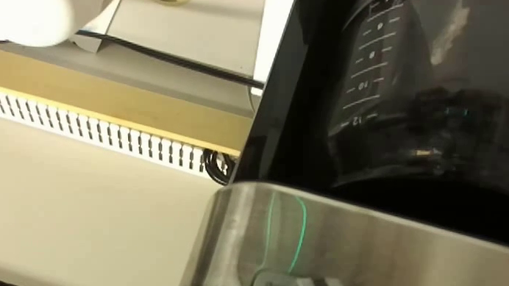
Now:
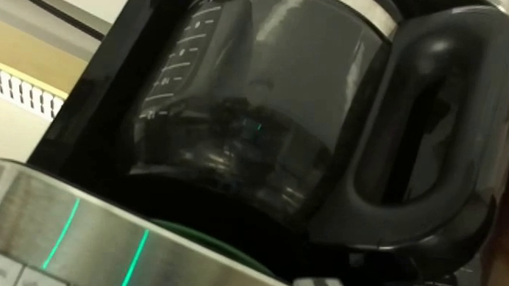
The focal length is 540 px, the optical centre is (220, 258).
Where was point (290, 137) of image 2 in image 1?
[504, 117]
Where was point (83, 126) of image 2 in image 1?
[270, 148]
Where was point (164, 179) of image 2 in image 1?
[380, 181]
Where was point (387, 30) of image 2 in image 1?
out of view
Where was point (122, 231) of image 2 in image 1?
[384, 233]
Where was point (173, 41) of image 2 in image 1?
[341, 50]
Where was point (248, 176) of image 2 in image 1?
[472, 164]
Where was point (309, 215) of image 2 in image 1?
out of view
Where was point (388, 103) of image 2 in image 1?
out of view
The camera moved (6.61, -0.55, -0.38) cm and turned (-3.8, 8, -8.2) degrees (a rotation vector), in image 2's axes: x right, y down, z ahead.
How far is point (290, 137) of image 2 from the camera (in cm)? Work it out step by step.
Match in image 1: (504, 117)
Lens distortion: small
Corrected for the turn = (504, 117) rotated by (3.8, -8, 8.2) degrees = (436, 123)
Disparity in x = 436 − 290 = 146 px
Pixels from centre = 436 − 220 = 216 px
Depth = (focal length × move right − pixels from centre × move ahead) ÷ disparity = (540 × 6.61 − 216 × (-0.38)) ÷ 146 = (3569.4 − (-82.08)) ÷ 146 = 3651.48 ÷ 146 = 25.0 cm
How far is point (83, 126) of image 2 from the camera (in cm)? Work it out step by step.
Match in image 1: (270, 148)
Lens distortion: small
Corrected for the turn = (270, 148) rotated by (3.8, -8, 8.2) degrees = (213, 114)
Disparity in x = 213 − 83 = 130 px
Pixels from centre = 213 − 220 = -7 px
Depth = (focal length × move right − pixels from centre × move ahead) ÷ disparity = (540 × 6.61 − (-7) × (-0.38)) ÷ 130 = (3569.4 − 2.66) ÷ 130 = 3566.74 ÷ 130 = 27.4 cm
